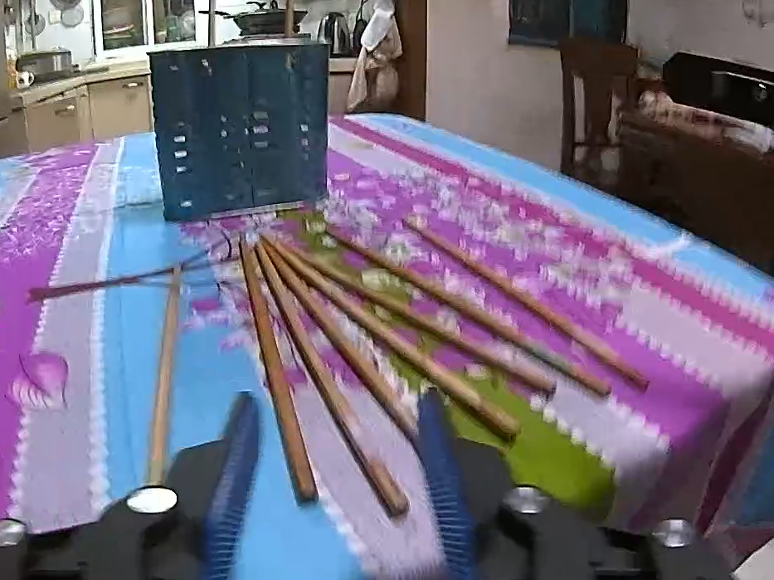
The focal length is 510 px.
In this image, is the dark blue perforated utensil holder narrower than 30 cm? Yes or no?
Yes
